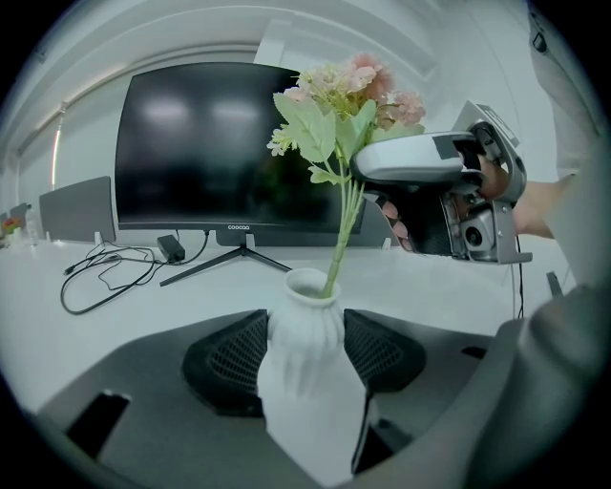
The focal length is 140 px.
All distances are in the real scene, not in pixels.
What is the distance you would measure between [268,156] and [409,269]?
1.734 ft

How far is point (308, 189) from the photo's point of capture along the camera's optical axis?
0.30 m

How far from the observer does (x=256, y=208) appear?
0.915 feet

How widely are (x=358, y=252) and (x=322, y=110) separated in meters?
0.50

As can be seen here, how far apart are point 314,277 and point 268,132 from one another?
0.917 feet

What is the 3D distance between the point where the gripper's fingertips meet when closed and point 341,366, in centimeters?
11.1

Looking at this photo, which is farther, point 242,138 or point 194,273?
point 194,273

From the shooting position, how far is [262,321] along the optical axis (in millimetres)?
83

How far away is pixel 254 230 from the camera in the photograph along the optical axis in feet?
0.96

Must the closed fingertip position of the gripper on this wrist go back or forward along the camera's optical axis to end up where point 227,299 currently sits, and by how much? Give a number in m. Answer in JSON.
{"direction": "forward", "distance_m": 0.116}

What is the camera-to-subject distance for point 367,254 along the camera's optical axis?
513 millimetres

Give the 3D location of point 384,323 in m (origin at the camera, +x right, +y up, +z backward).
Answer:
(0.043, -0.043, -0.067)

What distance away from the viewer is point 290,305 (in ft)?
0.27

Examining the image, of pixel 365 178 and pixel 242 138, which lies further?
pixel 242 138

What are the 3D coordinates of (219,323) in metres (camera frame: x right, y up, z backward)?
(-0.045, -0.042, -0.063)

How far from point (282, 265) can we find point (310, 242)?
18.5 centimetres

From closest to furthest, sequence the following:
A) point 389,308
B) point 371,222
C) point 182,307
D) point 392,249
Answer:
point 182,307, point 389,308, point 371,222, point 392,249

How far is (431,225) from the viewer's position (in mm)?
100

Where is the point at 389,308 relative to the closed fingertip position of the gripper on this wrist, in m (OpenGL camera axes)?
(0.158, -0.077, -0.139)

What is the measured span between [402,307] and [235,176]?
426 mm

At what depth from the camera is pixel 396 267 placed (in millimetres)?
433

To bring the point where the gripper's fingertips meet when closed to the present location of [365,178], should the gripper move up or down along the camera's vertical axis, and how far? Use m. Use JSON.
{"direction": "up", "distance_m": 0.099}

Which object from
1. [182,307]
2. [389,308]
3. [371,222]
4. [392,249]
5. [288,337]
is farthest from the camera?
[392,249]

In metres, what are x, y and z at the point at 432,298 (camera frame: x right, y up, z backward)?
(0.323, -0.140, -0.282)

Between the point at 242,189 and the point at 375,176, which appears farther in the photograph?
the point at 242,189

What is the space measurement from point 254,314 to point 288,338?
2.6 centimetres

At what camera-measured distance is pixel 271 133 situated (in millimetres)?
232
